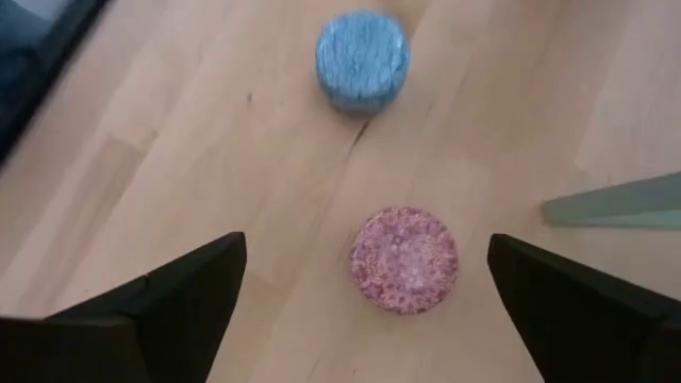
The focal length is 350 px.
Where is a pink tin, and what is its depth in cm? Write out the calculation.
Position in the image: (404, 259)
Opposite edges: (356, 236), (452, 284)
Apparent size = sqrt((452 - 356)**2 + (284 - 236)**2) = 107 px
Real size ~ 6.1 cm
Depth = focal length * real size / apparent size = 350 * 6.1 / 107 = 20.0 cm
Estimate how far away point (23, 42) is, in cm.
26.9
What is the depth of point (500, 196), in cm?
24.3
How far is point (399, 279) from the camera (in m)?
0.195
